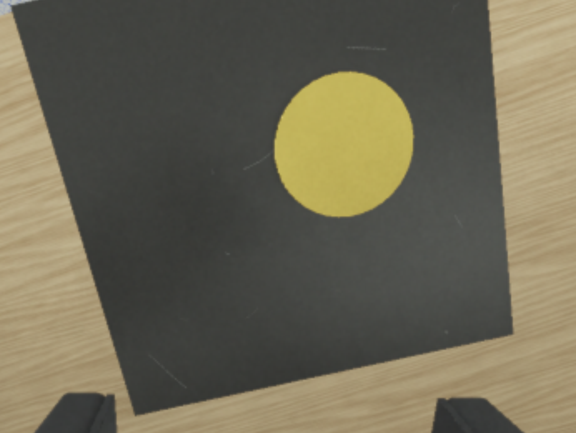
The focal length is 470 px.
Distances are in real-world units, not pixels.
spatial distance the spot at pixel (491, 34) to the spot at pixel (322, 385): 28.7 cm.
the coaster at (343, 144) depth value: 35.8 cm.
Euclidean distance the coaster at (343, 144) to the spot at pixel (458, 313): 16.6 cm.
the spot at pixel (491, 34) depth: 37.1 cm.
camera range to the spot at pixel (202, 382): 36.4 cm.
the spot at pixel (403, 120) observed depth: 36.3 cm.
